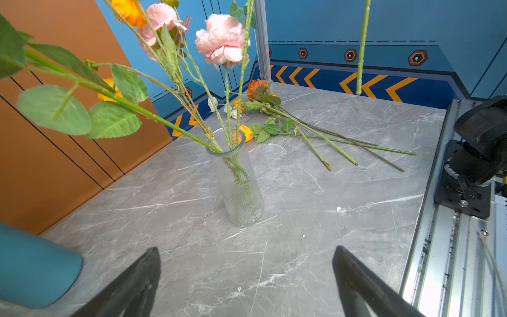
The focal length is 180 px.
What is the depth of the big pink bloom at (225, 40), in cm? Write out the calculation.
Real size ≈ 6.7 cm
Edge pixels: (196, 39), (244, 42)
Size in the image = √((244 − 196)² + (42 − 39)²) = 48 px
Depth = focal length × real size / size in the image = 180 × 6.7 / 48 = 25.1 cm
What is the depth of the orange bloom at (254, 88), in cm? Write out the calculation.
Real size ≈ 8.6 cm
Edge pixels: (247, 92), (267, 82)
Size in the image = √((267 − 247)² + (92 − 82)²) = 22 px
Depth = focal length × real size / size in the image = 180 × 8.6 / 22 = 70.4 cm
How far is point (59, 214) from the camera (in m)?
0.534
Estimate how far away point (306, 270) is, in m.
0.315
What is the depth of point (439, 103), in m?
0.579
